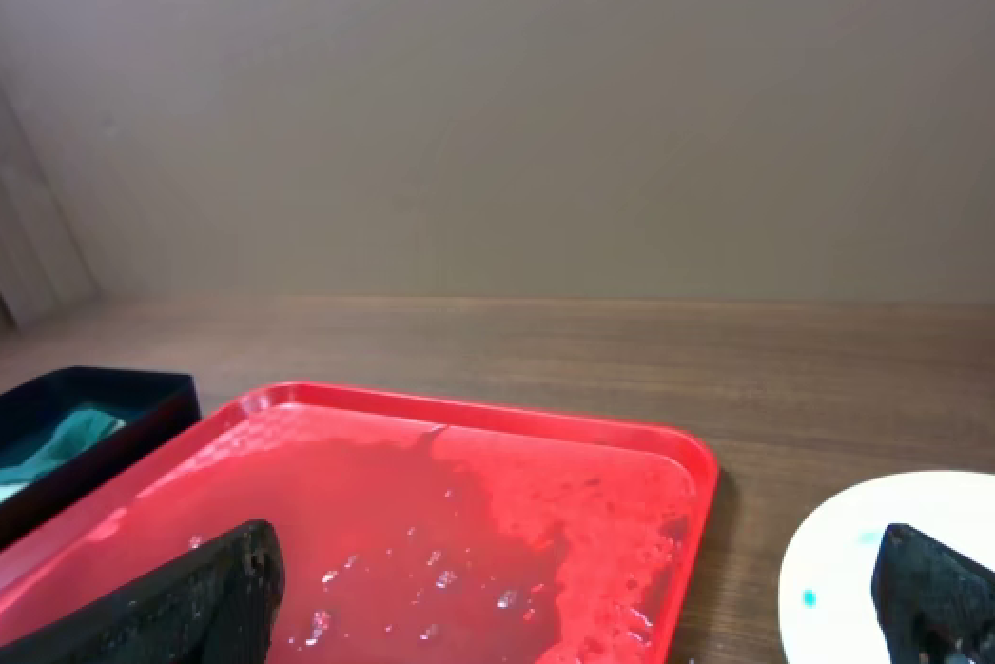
<question>in gripper frame, up/down to the plates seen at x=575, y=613? Give it in centimeters.</question>
<answer>18.2 centimeters down</answer>
<question>Along the gripper's pointing direction, would the plates lie beyond a 7.4 centimeters advance?</question>
<answer>Yes</answer>
